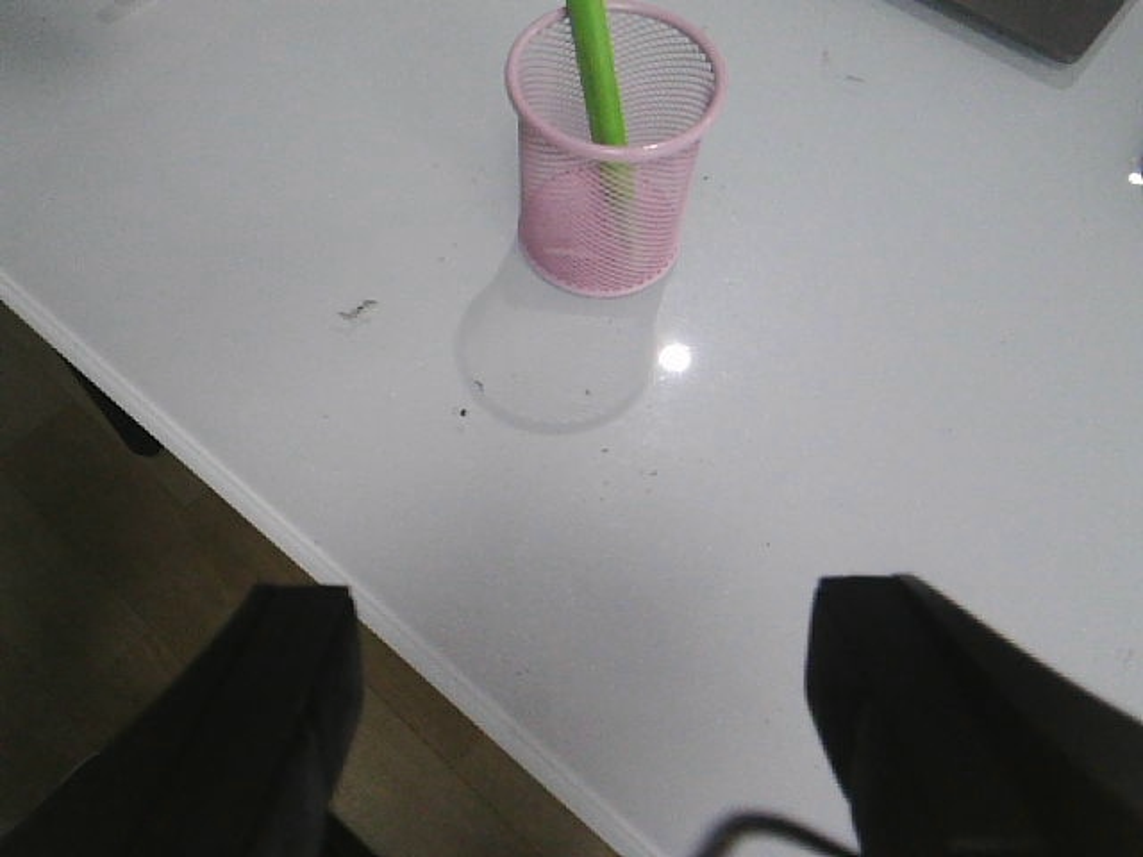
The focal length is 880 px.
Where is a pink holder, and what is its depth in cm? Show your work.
Pixel: (600, 206)
Edges: (519, 156), (699, 141)
Size in pixels = sqrt((699 - 519)^2 + (156 - 141)^2) = 181 px
True size ≈ 7.5 cm
Distance from the camera = focal length * true size / size in pixels = 880 * 7.5 / 181 = 36.5 cm
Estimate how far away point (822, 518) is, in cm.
37.5
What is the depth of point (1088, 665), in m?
0.350
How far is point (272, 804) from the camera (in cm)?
7.5
